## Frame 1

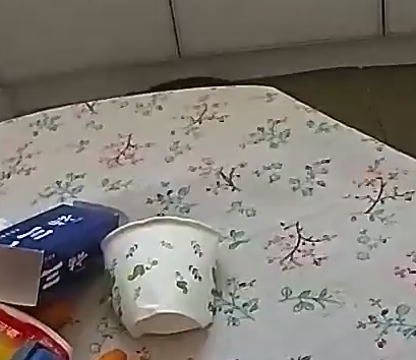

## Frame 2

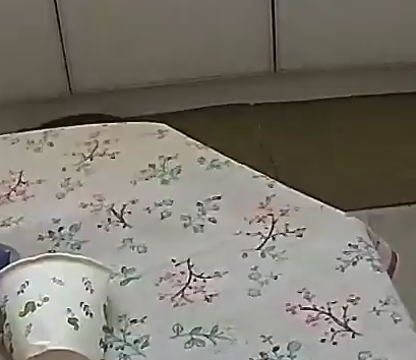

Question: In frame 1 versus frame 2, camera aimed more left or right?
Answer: left

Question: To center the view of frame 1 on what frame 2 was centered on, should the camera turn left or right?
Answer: right

